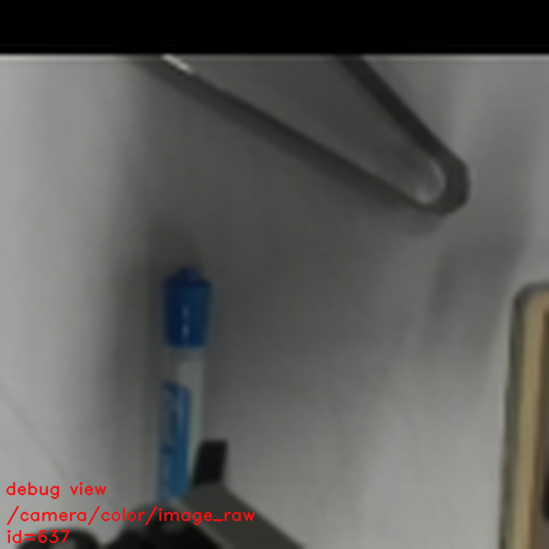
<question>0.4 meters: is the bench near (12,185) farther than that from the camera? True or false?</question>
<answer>false</answer>
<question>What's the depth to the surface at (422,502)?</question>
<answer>0.27 meters</answer>
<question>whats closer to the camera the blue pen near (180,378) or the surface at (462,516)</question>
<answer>the blue pen near (180,378)</answer>
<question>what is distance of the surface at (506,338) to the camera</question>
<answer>0.26 meters</answer>
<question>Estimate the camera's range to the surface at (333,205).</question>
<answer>0.24 meters</answer>
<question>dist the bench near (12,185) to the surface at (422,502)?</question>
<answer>0.22 meters</answer>
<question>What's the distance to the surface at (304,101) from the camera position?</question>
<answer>0.23 meters</answer>
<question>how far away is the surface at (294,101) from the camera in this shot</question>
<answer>0.23 meters</answer>
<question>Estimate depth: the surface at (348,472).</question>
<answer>0.26 meters</answer>
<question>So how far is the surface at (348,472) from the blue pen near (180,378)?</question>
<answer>0.09 meters</answer>
